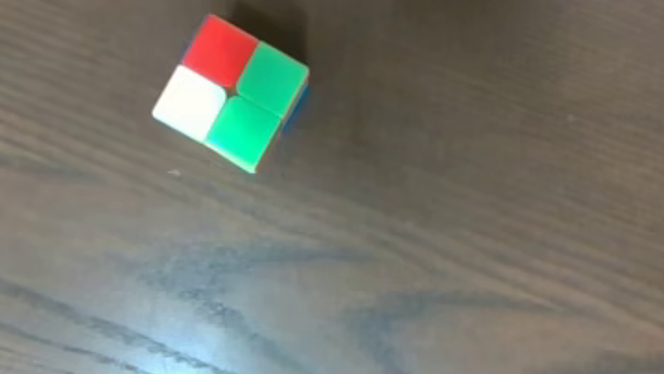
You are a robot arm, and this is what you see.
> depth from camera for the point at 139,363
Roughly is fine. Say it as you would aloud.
Twelve inches.
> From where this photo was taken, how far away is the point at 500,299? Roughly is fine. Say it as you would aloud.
Twelve inches.
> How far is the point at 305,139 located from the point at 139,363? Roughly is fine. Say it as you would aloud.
Six inches.
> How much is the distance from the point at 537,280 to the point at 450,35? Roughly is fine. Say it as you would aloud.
Five inches.
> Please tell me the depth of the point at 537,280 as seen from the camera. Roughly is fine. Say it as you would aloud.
Twelve inches.
